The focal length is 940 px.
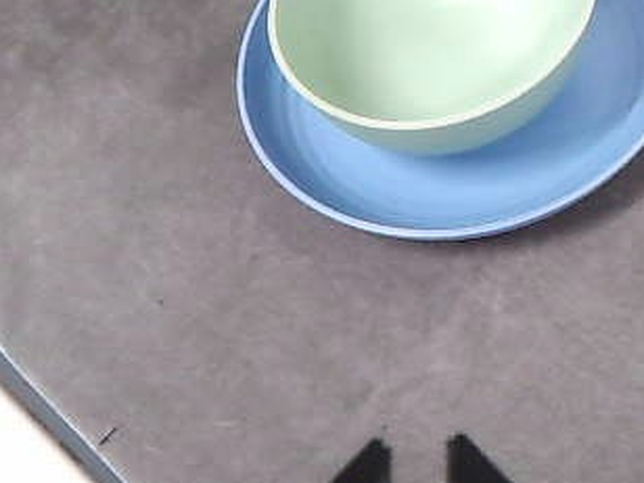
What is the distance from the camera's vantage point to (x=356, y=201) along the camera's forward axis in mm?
397

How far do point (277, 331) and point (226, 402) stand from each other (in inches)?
1.37

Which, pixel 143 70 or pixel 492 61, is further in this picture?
pixel 143 70

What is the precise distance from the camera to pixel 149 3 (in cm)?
50.6

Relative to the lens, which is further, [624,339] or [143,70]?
[143,70]

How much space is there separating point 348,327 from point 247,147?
0.109 meters

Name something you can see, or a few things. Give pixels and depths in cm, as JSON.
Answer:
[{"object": "plate", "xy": [628, 59], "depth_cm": 39.2}, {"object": "bowl", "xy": [433, 1], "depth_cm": 43.5}]

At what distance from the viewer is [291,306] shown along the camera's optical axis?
15.59 inches

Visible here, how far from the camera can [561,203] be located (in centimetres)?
35.9

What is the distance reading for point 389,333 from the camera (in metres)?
0.376

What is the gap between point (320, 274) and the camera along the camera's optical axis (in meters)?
0.399

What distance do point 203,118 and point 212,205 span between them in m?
0.051

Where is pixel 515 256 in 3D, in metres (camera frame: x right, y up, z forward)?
(0.078, -0.006, 0.376)

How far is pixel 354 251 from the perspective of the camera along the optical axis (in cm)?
40.0

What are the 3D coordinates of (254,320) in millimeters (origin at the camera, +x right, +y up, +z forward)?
(-28, -33, 398)

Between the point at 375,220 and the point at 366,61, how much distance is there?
86 millimetres

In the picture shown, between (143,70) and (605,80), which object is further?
(143,70)

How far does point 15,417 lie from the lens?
0.409 meters
